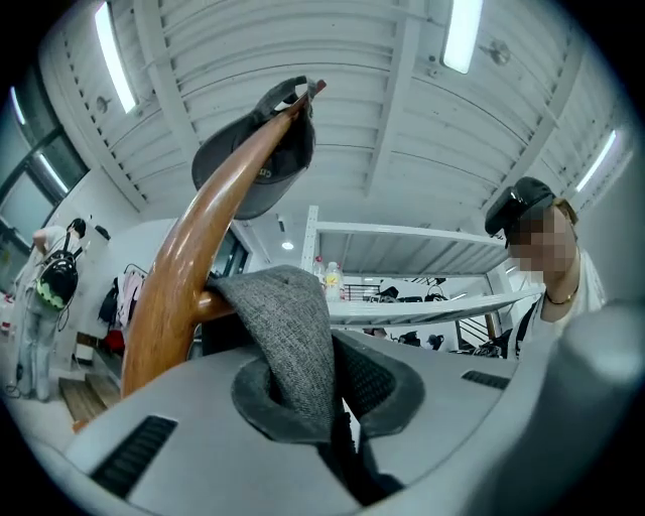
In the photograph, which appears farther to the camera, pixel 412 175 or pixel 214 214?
pixel 412 175

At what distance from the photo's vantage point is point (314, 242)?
0.735 meters

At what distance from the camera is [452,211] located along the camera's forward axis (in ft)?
5.980

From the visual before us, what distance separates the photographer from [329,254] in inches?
41.83

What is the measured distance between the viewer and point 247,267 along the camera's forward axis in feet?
19.290

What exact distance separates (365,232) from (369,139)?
1.134m

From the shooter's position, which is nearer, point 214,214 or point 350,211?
point 214,214

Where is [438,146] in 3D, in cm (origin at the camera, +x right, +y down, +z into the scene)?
(122.4, -116.6, 115.2)

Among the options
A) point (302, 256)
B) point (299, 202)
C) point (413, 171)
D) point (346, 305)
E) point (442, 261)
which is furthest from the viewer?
point (299, 202)

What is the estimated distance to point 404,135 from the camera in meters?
1.141

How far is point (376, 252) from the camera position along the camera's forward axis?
3.329 ft

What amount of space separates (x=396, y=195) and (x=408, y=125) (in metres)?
0.836

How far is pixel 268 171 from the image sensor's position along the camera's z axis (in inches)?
8.62

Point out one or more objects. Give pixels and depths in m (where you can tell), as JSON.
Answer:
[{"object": "strap", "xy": [292, 343]}, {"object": "wooden peg", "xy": [192, 272]}, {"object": "dark cap", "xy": [285, 158], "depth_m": 0.227}]

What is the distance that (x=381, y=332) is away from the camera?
242.7 centimetres

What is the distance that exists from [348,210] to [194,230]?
2.116 m

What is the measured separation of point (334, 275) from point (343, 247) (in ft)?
1.169

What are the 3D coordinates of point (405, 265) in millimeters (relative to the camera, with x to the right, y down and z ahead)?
(689, 67, 1166)
